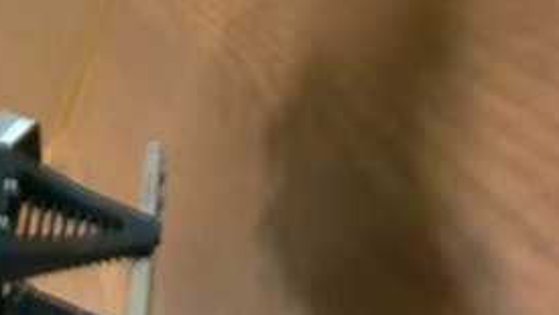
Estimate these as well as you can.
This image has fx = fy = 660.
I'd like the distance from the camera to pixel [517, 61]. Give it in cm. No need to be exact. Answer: Looks like 26 centimeters.
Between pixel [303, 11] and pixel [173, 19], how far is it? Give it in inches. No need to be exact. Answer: It's about 9 inches.
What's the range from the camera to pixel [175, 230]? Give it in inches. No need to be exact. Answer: Roughly 19 inches.
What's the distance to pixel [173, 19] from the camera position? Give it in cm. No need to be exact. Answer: I'd say 60 centimeters.
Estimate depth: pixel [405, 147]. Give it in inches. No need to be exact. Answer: Around 12 inches.
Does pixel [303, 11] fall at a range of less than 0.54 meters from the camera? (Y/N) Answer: Y.
